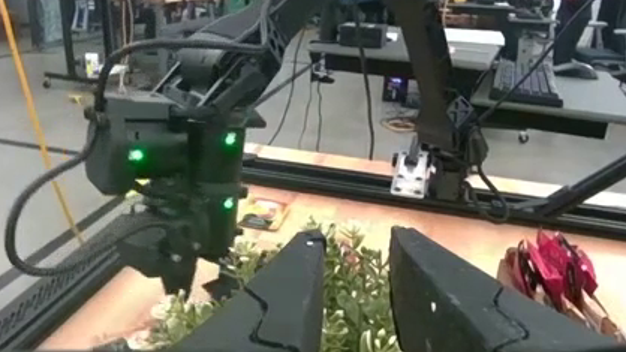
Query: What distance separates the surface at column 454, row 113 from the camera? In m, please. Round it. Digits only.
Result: 0.67
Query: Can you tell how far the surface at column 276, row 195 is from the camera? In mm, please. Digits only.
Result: 757
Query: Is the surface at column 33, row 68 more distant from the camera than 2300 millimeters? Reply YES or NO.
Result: YES
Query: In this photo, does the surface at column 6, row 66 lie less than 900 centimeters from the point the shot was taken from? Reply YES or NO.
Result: YES
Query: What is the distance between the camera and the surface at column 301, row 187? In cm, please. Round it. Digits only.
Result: 77
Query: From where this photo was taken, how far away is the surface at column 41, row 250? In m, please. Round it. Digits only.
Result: 2.09
